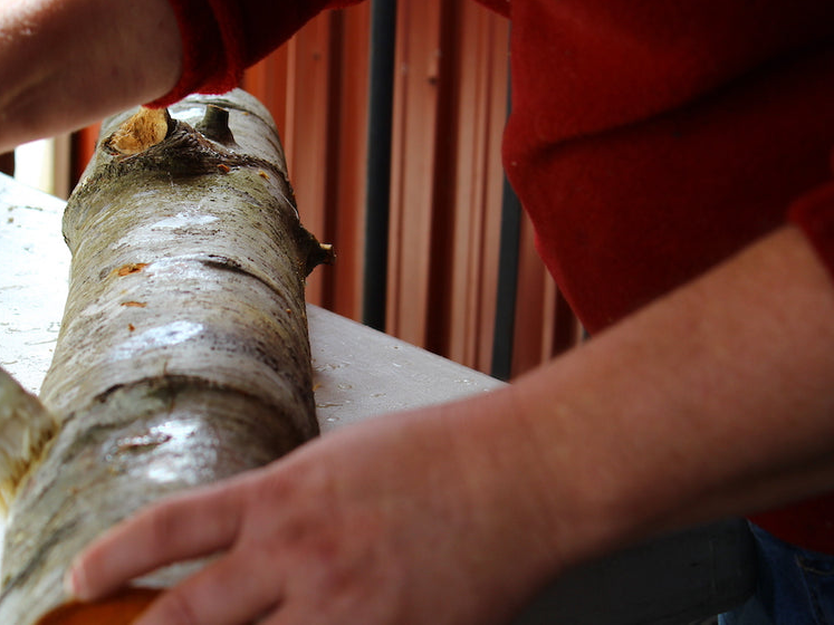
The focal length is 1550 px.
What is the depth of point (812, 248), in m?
0.465
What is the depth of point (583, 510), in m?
0.480
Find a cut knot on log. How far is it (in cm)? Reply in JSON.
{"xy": [140, 133], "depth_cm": 84.9}
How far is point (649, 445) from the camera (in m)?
0.476
